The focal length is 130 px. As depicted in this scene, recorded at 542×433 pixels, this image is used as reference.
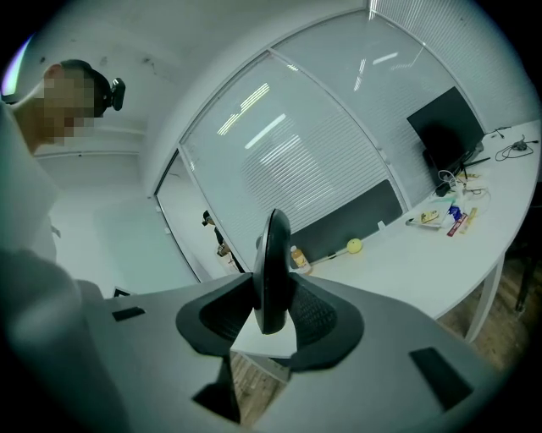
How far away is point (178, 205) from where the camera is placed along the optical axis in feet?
6.329

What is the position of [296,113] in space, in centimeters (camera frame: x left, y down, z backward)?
(-15.1, -62.0, -66.6)

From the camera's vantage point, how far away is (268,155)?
0.781 m

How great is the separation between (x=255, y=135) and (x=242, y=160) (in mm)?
191

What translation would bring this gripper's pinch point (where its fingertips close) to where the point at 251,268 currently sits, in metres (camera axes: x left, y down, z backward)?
(0.167, 0.396, -0.894)

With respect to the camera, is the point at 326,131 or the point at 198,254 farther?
the point at 198,254

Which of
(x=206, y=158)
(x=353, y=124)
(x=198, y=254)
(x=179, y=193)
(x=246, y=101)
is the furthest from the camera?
(x=179, y=193)

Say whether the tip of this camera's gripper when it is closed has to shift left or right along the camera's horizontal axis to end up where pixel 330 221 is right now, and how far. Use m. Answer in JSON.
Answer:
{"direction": "right", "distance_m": 0.342}

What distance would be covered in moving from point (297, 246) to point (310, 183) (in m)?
0.403

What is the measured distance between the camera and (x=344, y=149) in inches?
24.31

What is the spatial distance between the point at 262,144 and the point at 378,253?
90.4 centimetres

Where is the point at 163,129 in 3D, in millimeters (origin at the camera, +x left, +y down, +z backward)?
(1335, -1040, -1125)

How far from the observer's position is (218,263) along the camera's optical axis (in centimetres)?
206.2

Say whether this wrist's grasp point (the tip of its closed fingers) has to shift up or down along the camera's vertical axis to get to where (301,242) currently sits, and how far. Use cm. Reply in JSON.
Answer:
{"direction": "down", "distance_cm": 12.6}

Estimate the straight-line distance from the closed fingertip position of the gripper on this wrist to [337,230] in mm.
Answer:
705

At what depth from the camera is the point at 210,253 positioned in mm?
2047

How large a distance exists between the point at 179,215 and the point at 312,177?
84.50 inches

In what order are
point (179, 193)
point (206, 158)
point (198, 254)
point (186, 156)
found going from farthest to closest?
1. point (179, 193)
2. point (198, 254)
3. point (186, 156)
4. point (206, 158)

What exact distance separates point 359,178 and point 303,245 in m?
0.515

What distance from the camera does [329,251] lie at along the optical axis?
0.734 m

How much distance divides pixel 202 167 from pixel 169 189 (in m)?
1.466

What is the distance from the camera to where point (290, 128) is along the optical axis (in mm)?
702

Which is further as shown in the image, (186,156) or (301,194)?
(186,156)

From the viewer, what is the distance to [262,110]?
0.737 m

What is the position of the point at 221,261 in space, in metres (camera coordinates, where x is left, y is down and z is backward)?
(0.898, 0.845, -2.104)

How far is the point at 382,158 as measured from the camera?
0.547 metres

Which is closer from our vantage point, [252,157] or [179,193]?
[252,157]
